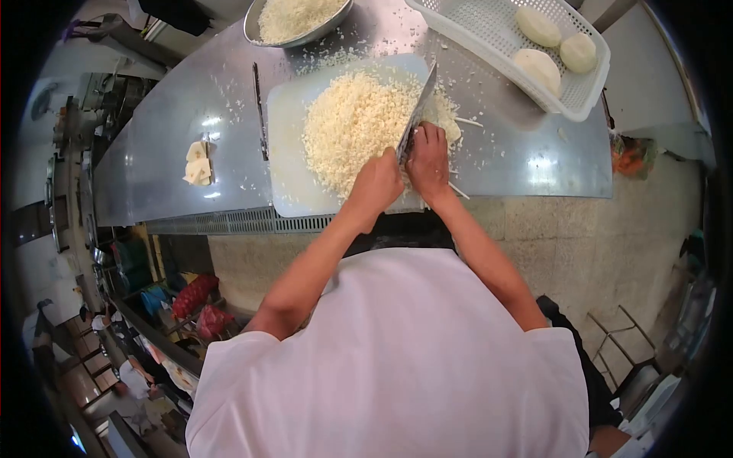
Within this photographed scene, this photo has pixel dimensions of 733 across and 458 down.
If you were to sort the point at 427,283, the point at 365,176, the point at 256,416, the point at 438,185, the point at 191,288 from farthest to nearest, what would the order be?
the point at 191,288 → the point at 438,185 → the point at 365,176 → the point at 427,283 → the point at 256,416

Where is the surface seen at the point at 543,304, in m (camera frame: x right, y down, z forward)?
(1.305, 0.559, 1.292)

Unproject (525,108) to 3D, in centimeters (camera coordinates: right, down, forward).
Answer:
(35.9, -27.2, 38.9)

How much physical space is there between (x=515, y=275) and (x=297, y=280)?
1.159 feet

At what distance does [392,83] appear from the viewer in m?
0.419

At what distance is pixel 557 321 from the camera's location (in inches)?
44.44

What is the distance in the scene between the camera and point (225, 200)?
2.097 feet

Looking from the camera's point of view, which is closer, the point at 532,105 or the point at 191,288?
the point at 532,105

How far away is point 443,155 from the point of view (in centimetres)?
38.8

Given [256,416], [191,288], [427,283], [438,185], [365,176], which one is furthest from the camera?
[191,288]

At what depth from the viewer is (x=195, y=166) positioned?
59.2 cm

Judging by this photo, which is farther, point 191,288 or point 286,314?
point 191,288

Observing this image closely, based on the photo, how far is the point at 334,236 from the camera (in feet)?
1.149

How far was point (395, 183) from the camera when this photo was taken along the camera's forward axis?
0.354 meters

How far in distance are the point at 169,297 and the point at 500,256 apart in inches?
132.50

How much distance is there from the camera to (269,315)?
0.298m

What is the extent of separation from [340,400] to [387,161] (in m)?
0.315

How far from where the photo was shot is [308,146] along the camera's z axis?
1.592ft

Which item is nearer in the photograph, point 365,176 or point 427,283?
point 427,283

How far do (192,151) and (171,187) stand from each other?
28.9cm

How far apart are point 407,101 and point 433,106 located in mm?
53

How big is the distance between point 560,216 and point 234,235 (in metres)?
2.409

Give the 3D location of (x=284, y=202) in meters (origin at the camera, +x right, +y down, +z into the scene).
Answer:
(-0.194, -0.063, 0.533)
